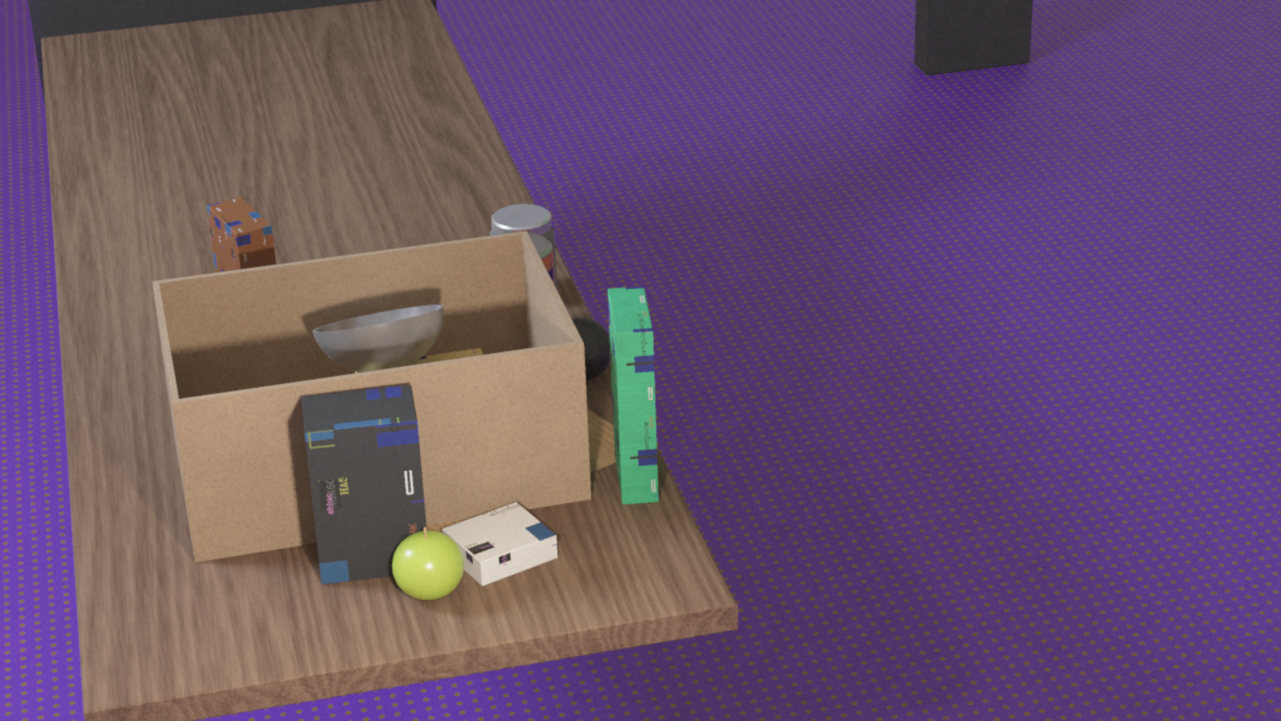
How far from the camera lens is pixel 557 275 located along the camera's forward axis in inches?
107.31

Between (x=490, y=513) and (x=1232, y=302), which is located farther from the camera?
(x=1232, y=302)

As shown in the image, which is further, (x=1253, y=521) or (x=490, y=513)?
(x=1253, y=521)

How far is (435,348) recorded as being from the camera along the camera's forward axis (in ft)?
8.071

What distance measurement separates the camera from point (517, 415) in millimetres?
2226

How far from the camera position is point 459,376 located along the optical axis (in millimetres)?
2192

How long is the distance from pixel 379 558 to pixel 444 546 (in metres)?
0.080

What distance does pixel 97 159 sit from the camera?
10.071 ft

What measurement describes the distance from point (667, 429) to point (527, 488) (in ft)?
5.229

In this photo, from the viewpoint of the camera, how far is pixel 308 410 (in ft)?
6.987

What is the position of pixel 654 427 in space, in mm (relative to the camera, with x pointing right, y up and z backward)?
(13, -64, -2241)

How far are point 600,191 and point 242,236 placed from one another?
7.521ft

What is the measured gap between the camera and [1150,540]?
3.516 metres

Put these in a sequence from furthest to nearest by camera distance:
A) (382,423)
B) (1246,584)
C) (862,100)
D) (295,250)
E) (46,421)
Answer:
(862,100), (46,421), (1246,584), (295,250), (382,423)

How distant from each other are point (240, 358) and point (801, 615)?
120.9 cm

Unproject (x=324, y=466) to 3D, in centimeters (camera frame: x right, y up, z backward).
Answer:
(-28.2, -9.4, -211.4)

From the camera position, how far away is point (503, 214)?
103.83 inches
